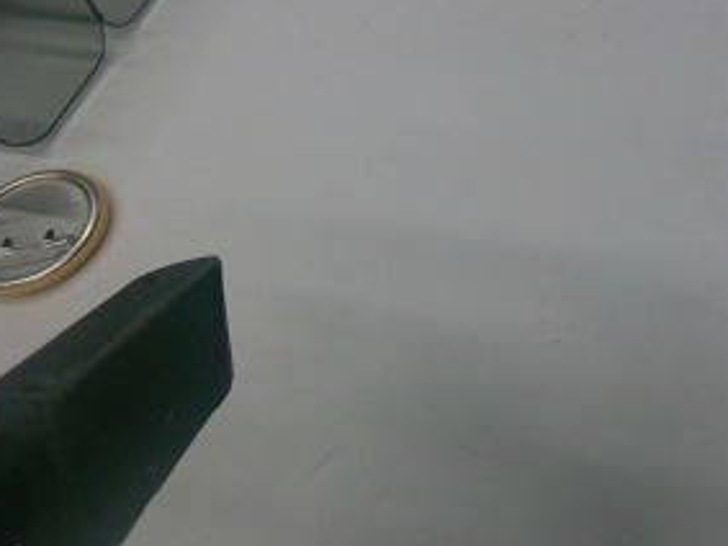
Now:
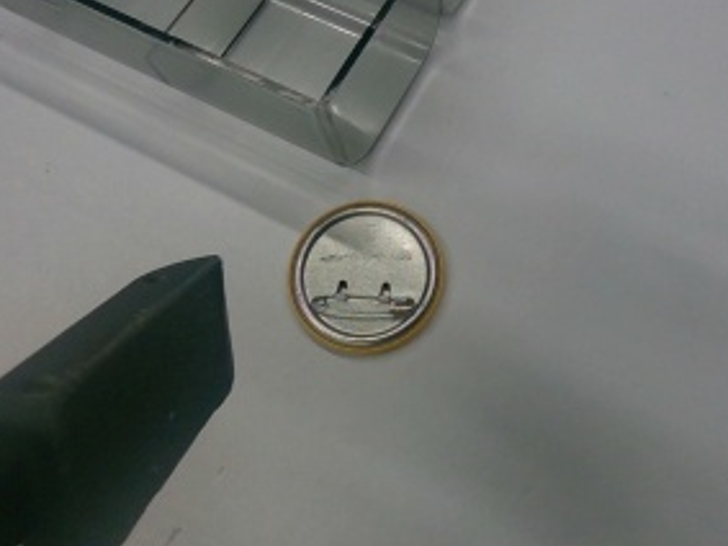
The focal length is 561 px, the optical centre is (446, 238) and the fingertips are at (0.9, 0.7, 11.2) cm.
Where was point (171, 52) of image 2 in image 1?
out of view
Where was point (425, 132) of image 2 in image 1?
[107, 117]
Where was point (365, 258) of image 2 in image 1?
[31, 216]
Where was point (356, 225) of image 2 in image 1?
[24, 192]
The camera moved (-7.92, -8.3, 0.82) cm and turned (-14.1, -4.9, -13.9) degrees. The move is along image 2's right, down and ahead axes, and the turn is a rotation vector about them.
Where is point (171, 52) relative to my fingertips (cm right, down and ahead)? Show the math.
Match in image 1: out of view, so can't triangulate
Depth ≈ 13.7 cm
Right of the camera = (x - centre x) · depth / focal length = (171 - 446) · 13.7 / 561 = -6.7 cm
Down from the camera = (y - centre y) · depth / focal length = (52 - 238) · 13.7 / 561 = -4.5 cm
Offset = (right, down, depth) - fingertips = (-6.7, -4.5, 13.7) - (0.9, 0.7, 11.2) = (-7.6, -5.2, 2.5) cm
If I closed now, would that point be between the fingertips? no
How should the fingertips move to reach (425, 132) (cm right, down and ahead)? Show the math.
Match in image 1: (107, 117)
Lens distortion: small
With the camera's turn undone = (107, 117) rotated by (14.1, 4.9, 13.9) degrees = (195, -108)
Parallax in y = -108 - 132 = -240 px
Pixels from centre = -108 - 238 = -346 px
Depth = (focal length · move down - pixels from centre · move ahead) / parallax = (561 · (-8.3) - (-346) · 0.82) / (-240) = (-4656.3 - (-283.72)) / (-240) = -4372.58 / (-240) = 18.2 cm
Right of the camera = (x - centre x) · depth / focal length = (425 - 446) · 18.2 / 561 = -0.7 cm
Down from the camera = (y - centre y) · depth / focal length = (132 - 238) · 18.2 / 561 = -3.4 cm
Offset = (right, down, depth) - fingertips = (-0.7, -3.4, 18.2) - (0.9, 0.7, 11.2) = (-1.6, -4.1, 7.0) cm
If I closed now, would that point be between the fingertips? no
